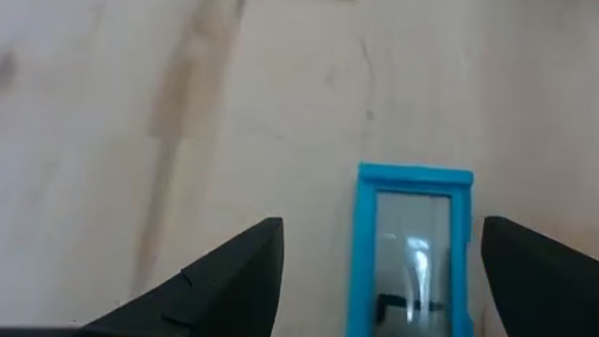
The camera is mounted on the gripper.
Tell me: the surface at (76, 62) or the surface at (467, 220), which is nearer the camera? Tell me briefly.
=> The surface at (467, 220), I think.
What distance is the surface at (590, 90) from the camera at? Tell me briefly.
=> 15.0 cm from the camera.
the camera and the surface at (214, 144) more than 7 cm apart? (yes/no)
=> Yes.
In this picture, how far from the camera is the surface at (73, 136)? Tell me briefly.
=> 15.8 cm from the camera.
Which is nearer to the camera, would you say: the surface at (460, 300) or the surface at (365, 141)? Tell me briefly.
=> It's the surface at (460, 300).
So how far is the surface at (214, 144) from the surface at (467, 220)? Tell me briefly.
=> approx 8.6 cm
